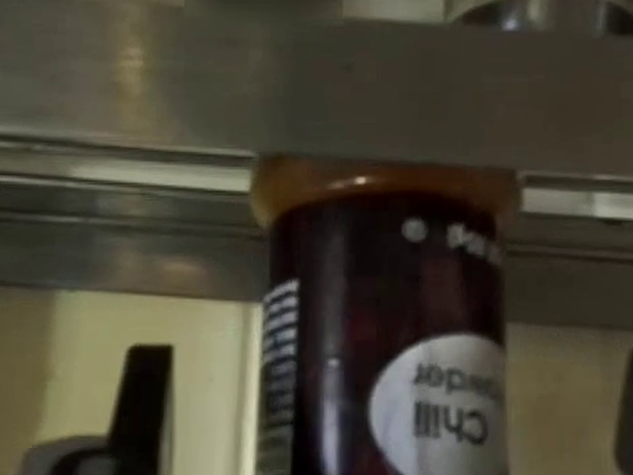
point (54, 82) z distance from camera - 0.153 m
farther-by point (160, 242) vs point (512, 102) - 0.069 m
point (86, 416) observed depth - 0.216 m
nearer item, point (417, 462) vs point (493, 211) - point (417, 462)
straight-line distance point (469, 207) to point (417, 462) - 0.042 m
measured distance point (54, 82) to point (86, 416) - 0.091 m
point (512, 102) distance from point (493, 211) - 0.017 m
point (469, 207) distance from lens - 0.160 m
